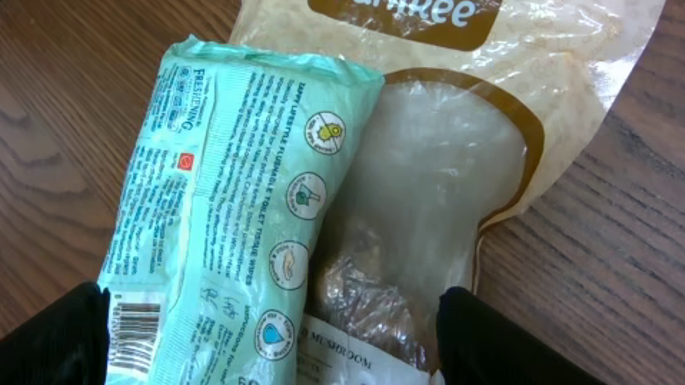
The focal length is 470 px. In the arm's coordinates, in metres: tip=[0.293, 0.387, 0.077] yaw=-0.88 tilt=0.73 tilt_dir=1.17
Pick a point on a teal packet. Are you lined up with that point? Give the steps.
Teal packet: pixel (258, 113)
Spot straight below the gripper: (351, 285)
Error right in the image ≈ -0.020 m
Error up in the image ≈ 0.051 m
Image right, in the arm's axes = (cos(yaw), sin(yaw)) = (cos(-0.88), sin(-0.88)) = (0.637, -0.771)
Image up, in the arm's axes = (-sin(yaw), cos(yaw)) = (0.771, 0.637)
Move = error right · image right + error up · image up = -0.020 · (0.637, -0.771) + 0.051 · (0.771, 0.637) = (0.027, 0.048) m
New position = tip + move = (0.293, 0.387) + (0.027, 0.048) = (0.320, 0.435) m
Distance to move = √(0.027² + 0.048²) = 0.055 m
Lined up (within 0.02 m)? 0.055 ≥ 0.02, so no
